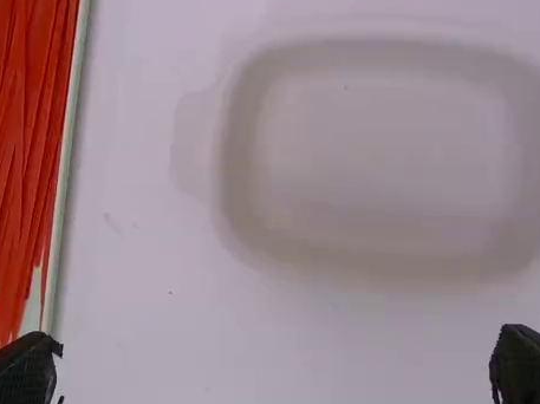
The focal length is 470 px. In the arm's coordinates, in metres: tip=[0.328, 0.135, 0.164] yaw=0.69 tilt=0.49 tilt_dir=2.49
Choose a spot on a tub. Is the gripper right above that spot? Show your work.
Tub: pixel (384, 149)
Spot straight below the gripper: (316, 247)
Error right in the image: about 0.042 m
Error up in the image: about 0.060 m
Image right, in the arm's axes = (cos(yaw), sin(yaw)) = (cos(0.69), sin(0.69)) = (0.771, 0.637)
Image up, in the arm's axes = (-sin(yaw), cos(yaw)) = (-0.637, 0.771)
Move = error right * image right + error up * image up = 0.042 * (0.771, 0.637) + 0.060 * (-0.637, 0.771) = (-0.006, 0.073) m
New position = tip + move = (0.328, 0.135) + (-0.006, 0.073) = (0.322, 0.208) m
Distance to move = sqrt((-0.006)^2 + 0.073^2) = 0.073 m
Lined up (within 0.02 m)? 0.073 >= 0.02, so no
